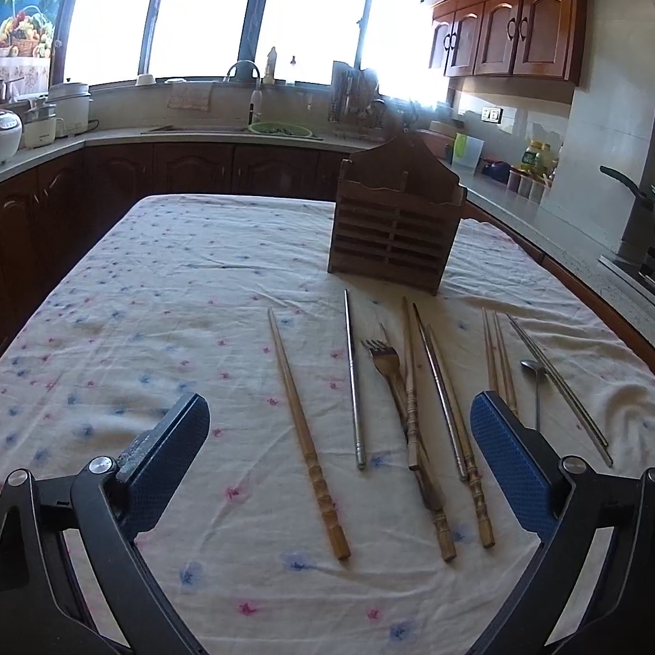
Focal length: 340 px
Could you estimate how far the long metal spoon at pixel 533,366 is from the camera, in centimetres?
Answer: It's about 30.4cm away.
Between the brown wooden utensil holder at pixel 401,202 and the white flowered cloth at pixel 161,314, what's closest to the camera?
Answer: The white flowered cloth sits closer.
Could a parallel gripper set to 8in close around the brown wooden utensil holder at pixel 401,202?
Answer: Yes.
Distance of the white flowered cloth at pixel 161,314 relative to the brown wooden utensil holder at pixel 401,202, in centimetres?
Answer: It's about 27.7cm.
